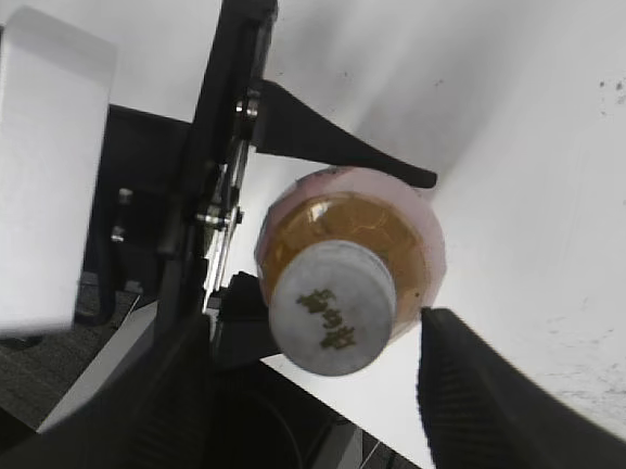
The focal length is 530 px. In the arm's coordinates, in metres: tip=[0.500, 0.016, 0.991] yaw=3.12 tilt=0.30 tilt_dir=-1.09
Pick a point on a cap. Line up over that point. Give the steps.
Cap: pixel (330, 307)
Spot straight below the gripper: (316, 351)
Offset right in the picture ≈ 0.003 m
Offset up in the picture ≈ 0.010 m
Picture right, in the arm's axes = (cos(yaw), sin(yaw)) = (cos(3.12), sin(3.12)) = (-1.000, 0.022)
Picture up, in the arm's axes = (-sin(yaw), cos(yaw)) = (-0.022, -1.000)
Move = offset right × picture right + offset up × picture up = 0.003 × (-1.000, 0.022) + 0.010 × (-0.022, -1.000) = (-0.003, -0.010) m
New position = tip + move = (0.500, 0.016) + (-0.003, -0.010) = (0.497, 0.006) m
Distance to move = √((-0.003)² + (-0.010)²) = 0.010 m
Lined up to begin with (within 0.02 m)? 0.010 < 0.02, so yes
